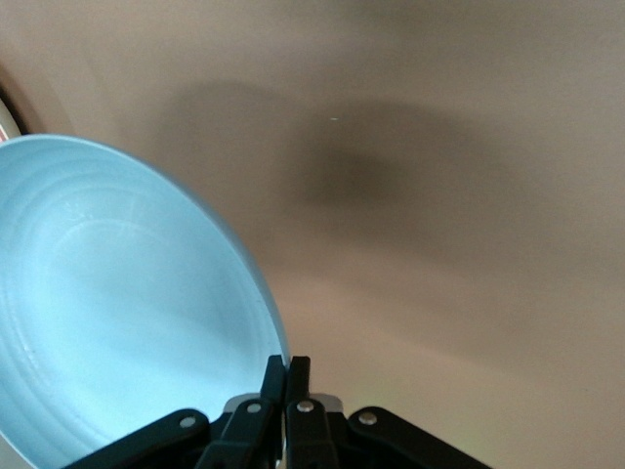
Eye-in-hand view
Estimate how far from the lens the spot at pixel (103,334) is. Approximately 20.3cm.
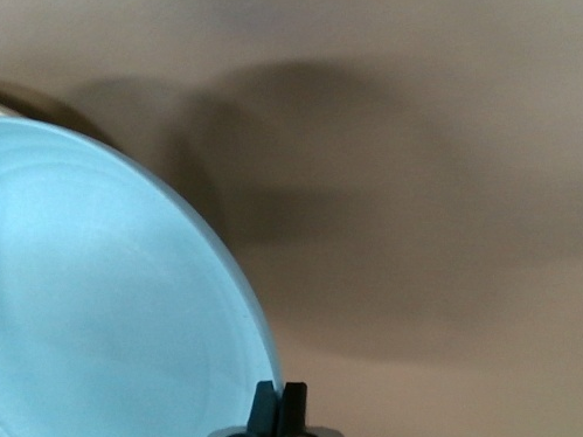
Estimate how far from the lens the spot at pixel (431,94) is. Approximately 21.3cm.
